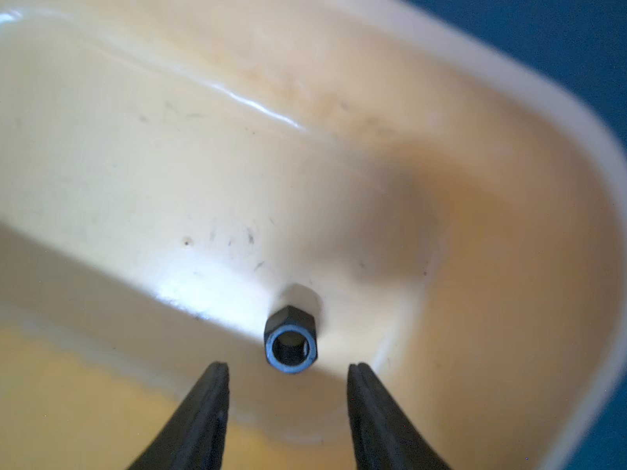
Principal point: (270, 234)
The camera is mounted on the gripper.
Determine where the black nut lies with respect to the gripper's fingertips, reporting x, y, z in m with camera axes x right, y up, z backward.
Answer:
(0.005, 0.000, -0.033)
